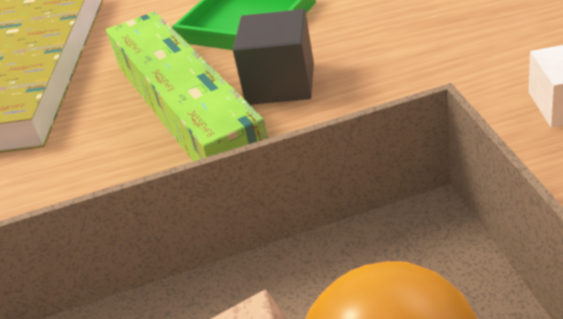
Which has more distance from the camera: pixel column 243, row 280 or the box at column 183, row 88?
The more distant is the box at column 183, row 88.
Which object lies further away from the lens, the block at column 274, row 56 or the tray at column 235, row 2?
My answer is the tray.
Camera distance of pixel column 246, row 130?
Close to 499 mm.
